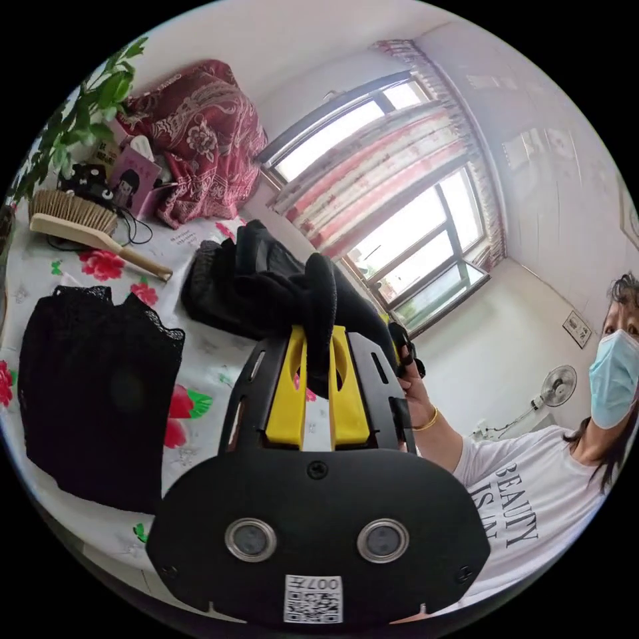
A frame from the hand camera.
Point <448, 405> lies at roughly 209 centimeters from the camera.
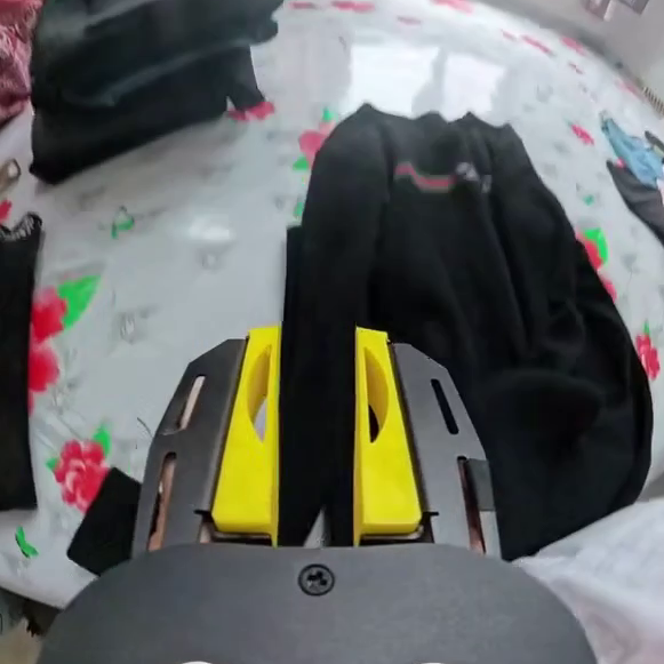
Point <407, 55> lies at roughly 65 centimeters from the camera.
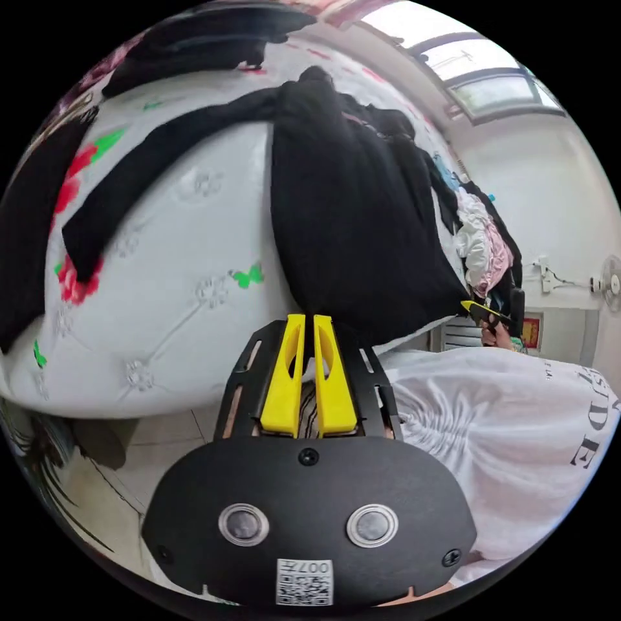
Point <396, 455> lies at roughly 5 centimeters from the camera.
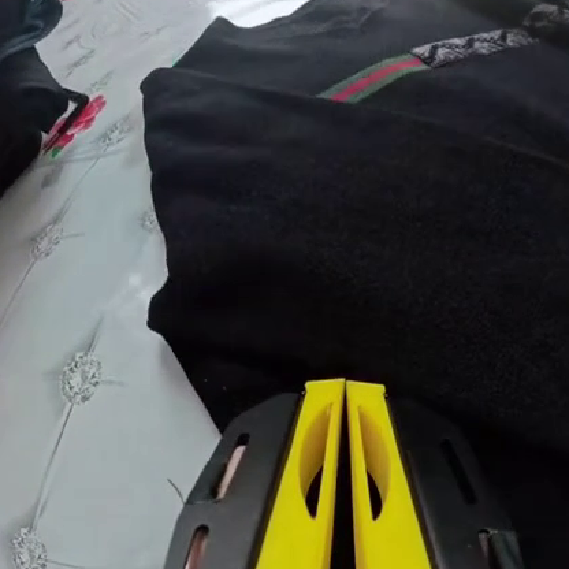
Point <350, 223> lies at roughly 23 centimeters from the camera.
